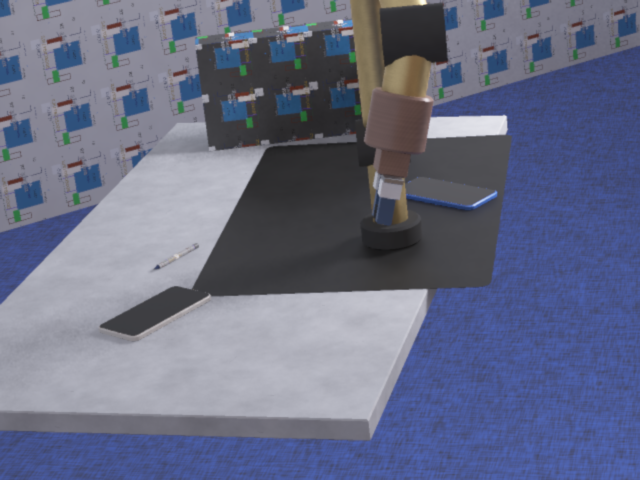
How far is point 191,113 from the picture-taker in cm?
577.4

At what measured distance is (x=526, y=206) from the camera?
17.261 feet

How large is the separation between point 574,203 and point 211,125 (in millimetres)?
2368

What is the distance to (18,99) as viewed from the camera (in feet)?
17.840

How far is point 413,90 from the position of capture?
2053mm

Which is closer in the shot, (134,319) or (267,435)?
(267,435)

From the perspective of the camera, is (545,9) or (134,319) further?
(545,9)

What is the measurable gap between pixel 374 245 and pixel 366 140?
518 mm

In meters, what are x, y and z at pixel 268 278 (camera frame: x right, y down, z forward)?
(-0.075, 0.056, 2.525)

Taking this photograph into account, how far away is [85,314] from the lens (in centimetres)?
247.2

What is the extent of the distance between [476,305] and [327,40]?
67.66 inches

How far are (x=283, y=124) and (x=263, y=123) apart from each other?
0.036 m

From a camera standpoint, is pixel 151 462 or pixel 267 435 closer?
pixel 267 435

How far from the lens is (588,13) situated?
6.554 metres

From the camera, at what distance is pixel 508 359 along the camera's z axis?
430.4 cm

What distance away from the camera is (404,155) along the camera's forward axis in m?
2.067

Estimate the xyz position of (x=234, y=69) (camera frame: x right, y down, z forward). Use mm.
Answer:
(-150, -299, 3046)
